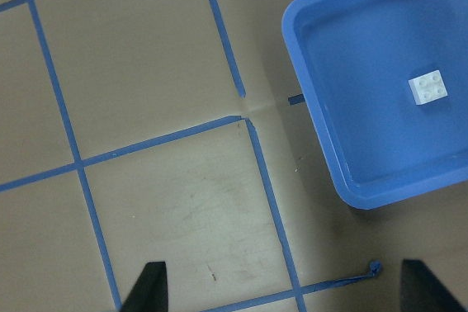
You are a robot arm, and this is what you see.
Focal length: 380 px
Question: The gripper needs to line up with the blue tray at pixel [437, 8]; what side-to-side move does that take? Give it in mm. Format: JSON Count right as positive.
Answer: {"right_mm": 207}

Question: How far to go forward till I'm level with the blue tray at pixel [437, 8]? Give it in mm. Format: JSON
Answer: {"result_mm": 334}

